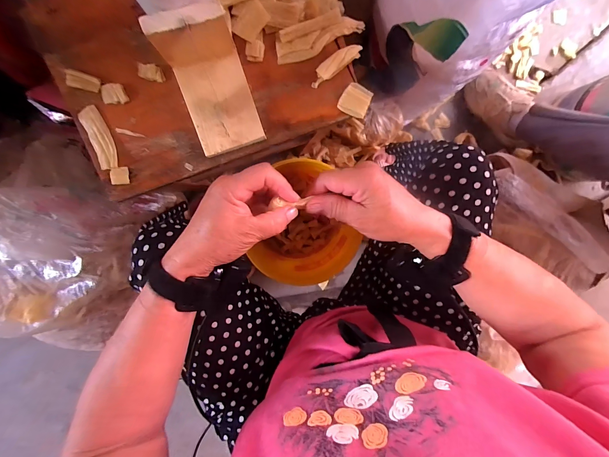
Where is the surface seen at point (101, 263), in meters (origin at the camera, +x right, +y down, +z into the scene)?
(-0.331, 0.057, 0.459)

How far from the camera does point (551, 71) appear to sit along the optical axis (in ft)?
2.752

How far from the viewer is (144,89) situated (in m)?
0.346

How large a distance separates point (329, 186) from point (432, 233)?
0.105 metres

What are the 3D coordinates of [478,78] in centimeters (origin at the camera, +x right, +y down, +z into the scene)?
(46.5, -40.1, 75.3)

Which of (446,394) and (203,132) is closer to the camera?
(446,394)

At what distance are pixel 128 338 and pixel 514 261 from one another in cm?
37.9

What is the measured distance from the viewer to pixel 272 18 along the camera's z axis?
33.3 centimetres

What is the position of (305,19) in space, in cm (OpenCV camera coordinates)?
(0.1, -25.2, 34.0)

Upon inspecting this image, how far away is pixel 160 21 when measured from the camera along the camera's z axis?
264mm

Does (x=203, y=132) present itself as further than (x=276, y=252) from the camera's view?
No

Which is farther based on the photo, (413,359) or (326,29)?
(326,29)

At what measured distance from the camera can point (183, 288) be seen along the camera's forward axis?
10.11 inches

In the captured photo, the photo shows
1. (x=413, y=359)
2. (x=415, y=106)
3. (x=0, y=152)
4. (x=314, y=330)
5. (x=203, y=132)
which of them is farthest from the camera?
(x=415, y=106)

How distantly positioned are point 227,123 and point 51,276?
0.364 metres

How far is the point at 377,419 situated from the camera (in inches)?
8.62

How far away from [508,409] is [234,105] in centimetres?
38.1

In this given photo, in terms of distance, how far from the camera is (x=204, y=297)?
0.895 ft

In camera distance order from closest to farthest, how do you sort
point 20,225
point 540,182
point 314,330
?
1. point 314,330
2. point 20,225
3. point 540,182

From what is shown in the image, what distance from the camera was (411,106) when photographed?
77.4 centimetres

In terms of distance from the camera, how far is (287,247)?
72.6 cm

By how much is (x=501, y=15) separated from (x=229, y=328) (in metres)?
0.544

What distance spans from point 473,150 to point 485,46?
20.6 centimetres
